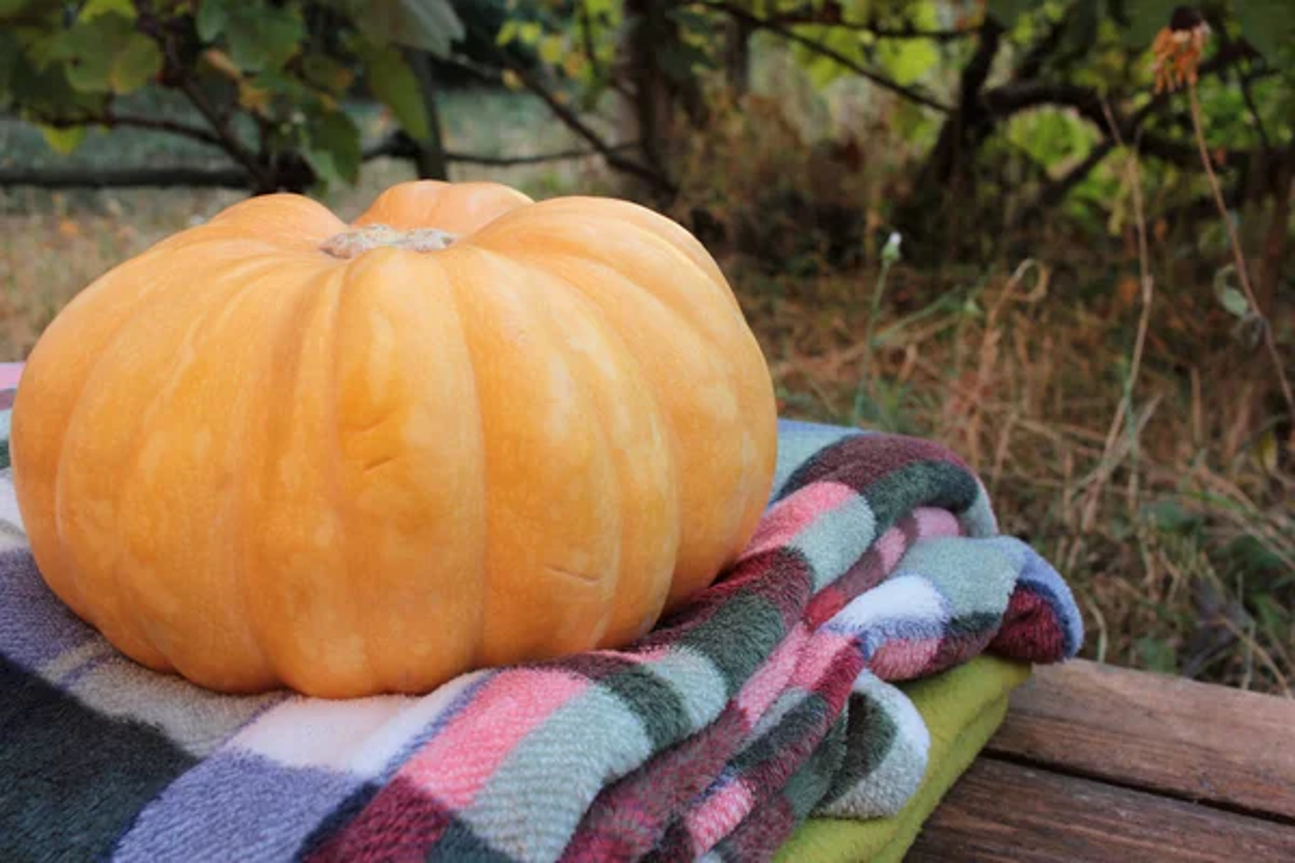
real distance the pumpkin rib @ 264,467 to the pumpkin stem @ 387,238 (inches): 5.4
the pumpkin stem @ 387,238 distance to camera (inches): 35.3
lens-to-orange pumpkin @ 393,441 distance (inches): 31.0
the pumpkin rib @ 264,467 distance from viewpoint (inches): 31.8
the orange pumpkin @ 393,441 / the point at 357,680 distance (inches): 4.2
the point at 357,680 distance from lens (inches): 32.6
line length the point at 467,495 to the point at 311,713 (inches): 4.4
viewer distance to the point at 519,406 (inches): 31.9
